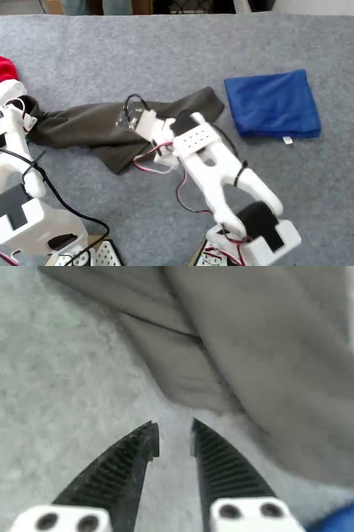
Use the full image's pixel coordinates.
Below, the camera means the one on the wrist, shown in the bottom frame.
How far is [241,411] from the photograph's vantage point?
164mm

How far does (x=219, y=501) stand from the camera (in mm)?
79

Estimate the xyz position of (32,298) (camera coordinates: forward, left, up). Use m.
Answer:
(0.132, 0.074, 0.051)

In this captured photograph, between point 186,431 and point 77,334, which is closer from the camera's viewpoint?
point 77,334

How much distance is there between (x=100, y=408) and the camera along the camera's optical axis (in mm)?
154

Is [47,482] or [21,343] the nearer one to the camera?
[21,343]

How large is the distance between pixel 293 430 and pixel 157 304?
0.11 m

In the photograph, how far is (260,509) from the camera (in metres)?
0.08

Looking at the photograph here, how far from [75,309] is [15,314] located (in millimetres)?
31

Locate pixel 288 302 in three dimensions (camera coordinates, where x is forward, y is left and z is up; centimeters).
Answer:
(13.6, -6.2, 5.0)

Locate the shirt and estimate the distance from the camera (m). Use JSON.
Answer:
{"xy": [266, 365], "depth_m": 0.146}

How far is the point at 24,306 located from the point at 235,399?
0.13 meters

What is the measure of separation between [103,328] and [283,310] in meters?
0.10

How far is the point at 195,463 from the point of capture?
0.17 m

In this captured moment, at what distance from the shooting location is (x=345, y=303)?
14.2cm

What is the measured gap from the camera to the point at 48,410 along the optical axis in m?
0.15

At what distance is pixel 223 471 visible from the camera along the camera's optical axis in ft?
0.31
